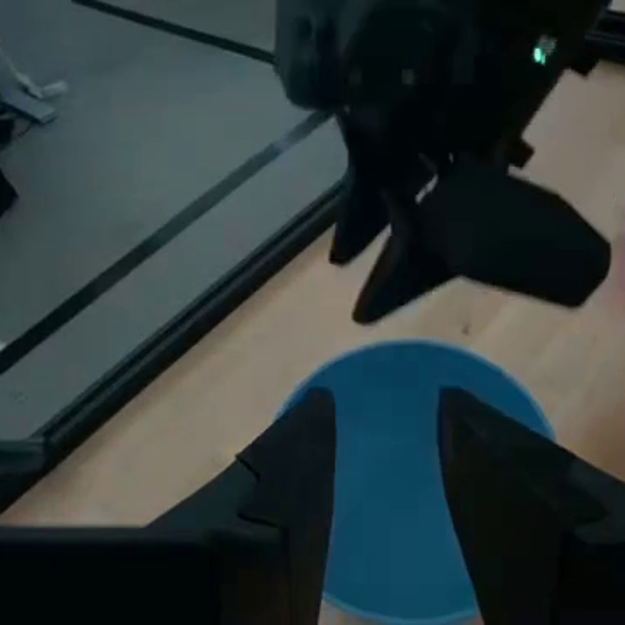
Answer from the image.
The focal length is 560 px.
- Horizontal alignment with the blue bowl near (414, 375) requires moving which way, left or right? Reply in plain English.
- Horizontally, the blue bowl near (414, 375) is offset from the gripper to the right.
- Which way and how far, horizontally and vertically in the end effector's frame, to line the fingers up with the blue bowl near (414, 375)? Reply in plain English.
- In gripper coordinates, pointing the fingers straight at the blue bowl near (414, 375) calls for a shift of 3.3 centimetres right and 9.0 centimetres down.
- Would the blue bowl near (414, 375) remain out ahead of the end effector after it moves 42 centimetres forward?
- no
